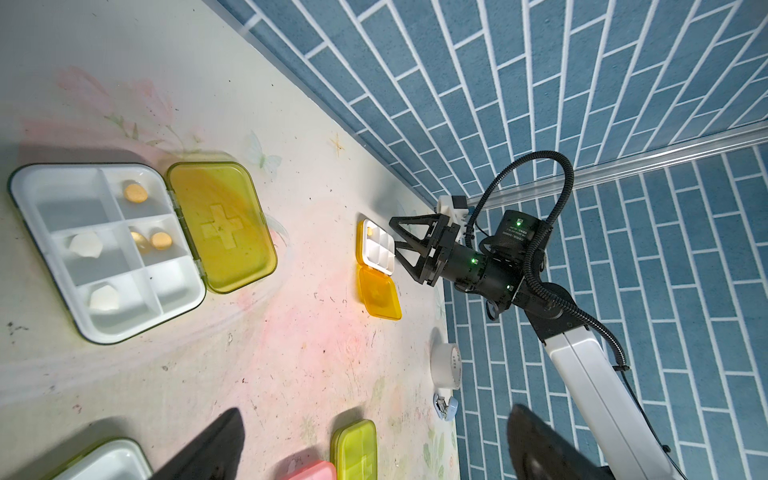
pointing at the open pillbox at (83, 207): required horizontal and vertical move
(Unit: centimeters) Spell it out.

left seventeen centimetres; up four centimetres

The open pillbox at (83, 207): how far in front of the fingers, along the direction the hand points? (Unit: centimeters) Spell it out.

nine centimetres

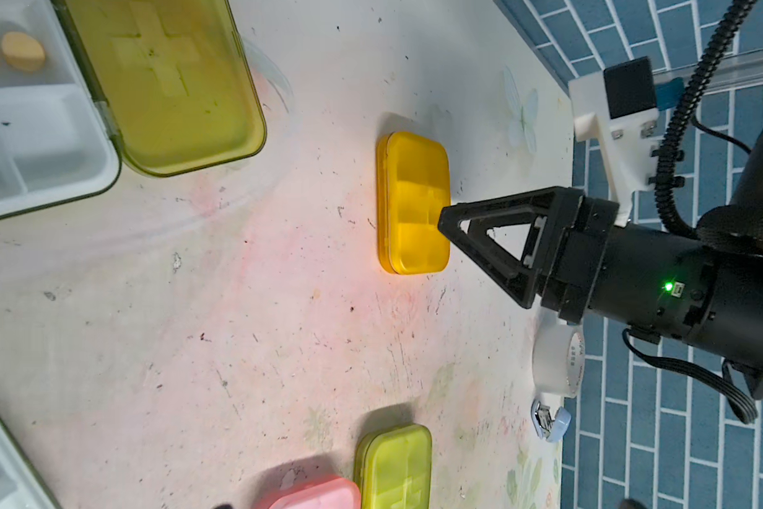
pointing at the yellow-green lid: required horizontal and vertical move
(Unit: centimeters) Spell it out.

left twelve centimetres; up nine centimetres

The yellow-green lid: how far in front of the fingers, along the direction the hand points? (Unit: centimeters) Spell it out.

fifteen centimetres

